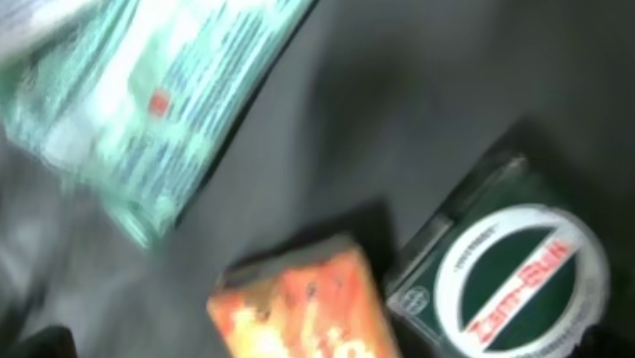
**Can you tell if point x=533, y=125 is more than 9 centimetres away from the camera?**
yes

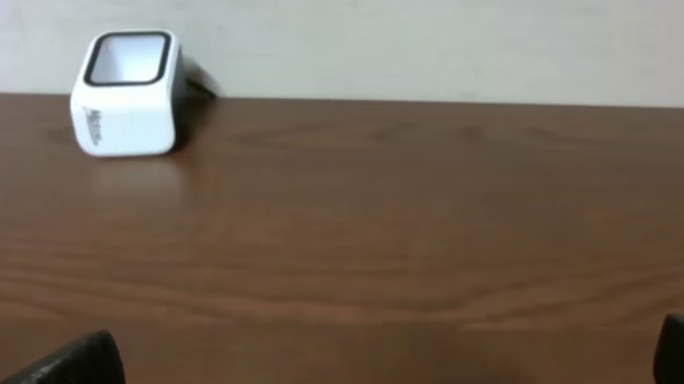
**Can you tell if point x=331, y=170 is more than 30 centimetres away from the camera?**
yes

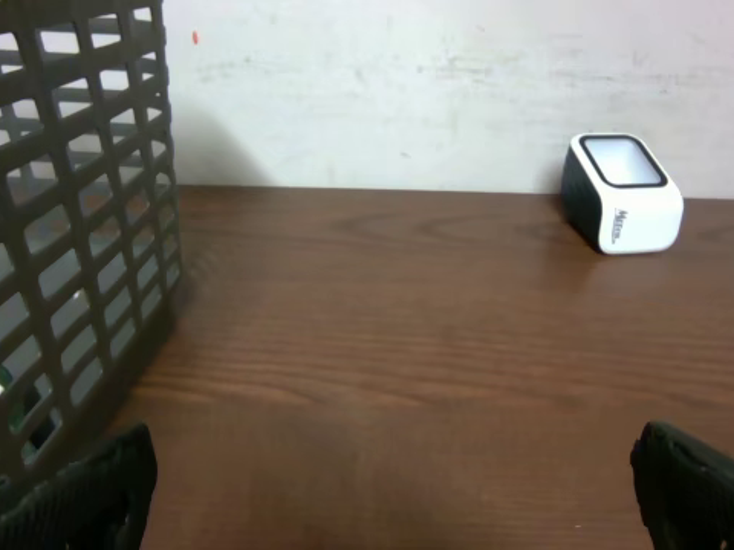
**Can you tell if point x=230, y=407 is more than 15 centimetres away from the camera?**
yes

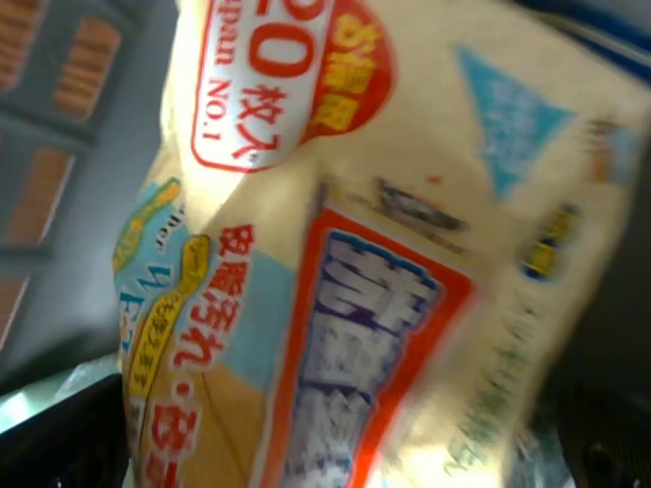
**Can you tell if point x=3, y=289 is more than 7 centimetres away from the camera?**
yes

